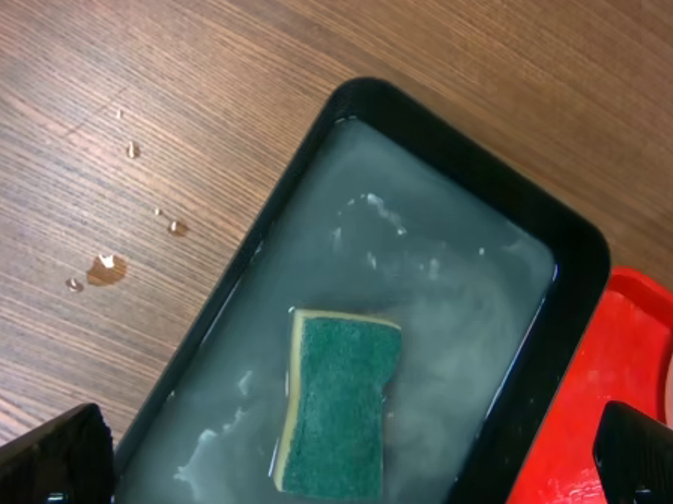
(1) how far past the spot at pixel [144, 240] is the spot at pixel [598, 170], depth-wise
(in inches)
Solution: 2.4 inches
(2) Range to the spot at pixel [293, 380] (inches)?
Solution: 10.0 inches
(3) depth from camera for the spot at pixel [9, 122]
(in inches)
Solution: 10.0 inches
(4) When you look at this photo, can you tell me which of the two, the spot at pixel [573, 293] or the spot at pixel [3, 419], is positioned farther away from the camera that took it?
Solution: The spot at pixel [573, 293]
